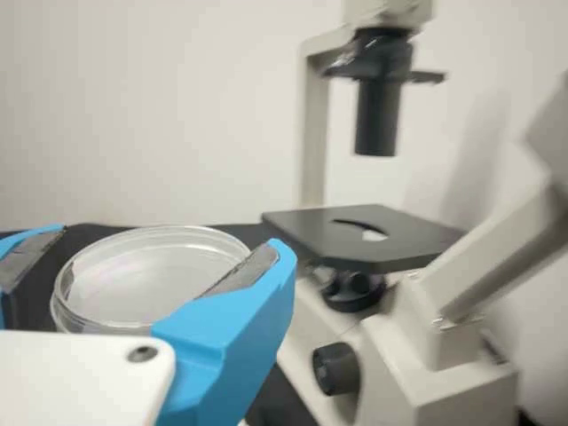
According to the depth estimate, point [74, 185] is one hundred one centimetres from the camera.
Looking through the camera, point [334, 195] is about ninety-six centimetres away.
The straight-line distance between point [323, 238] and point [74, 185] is eighty-six centimetres.
